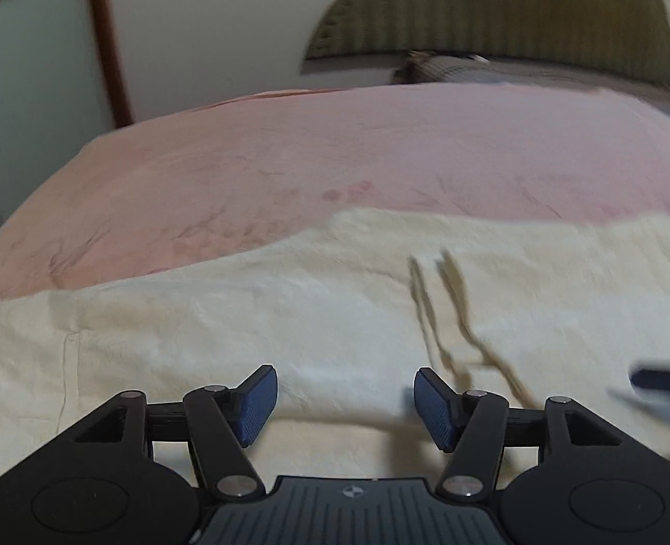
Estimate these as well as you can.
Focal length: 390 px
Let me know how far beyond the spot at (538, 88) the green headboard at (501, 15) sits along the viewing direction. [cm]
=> approx. 46.6 cm
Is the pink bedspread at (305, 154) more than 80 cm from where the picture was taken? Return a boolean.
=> false
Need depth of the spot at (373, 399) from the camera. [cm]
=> approx. 14.6 cm
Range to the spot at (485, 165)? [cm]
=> approx. 36.0 cm
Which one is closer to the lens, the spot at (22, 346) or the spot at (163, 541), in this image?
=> the spot at (163, 541)
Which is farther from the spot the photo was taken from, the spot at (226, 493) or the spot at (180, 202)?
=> the spot at (180, 202)
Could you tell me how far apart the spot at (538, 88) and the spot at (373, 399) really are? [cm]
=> approx. 77.7 cm
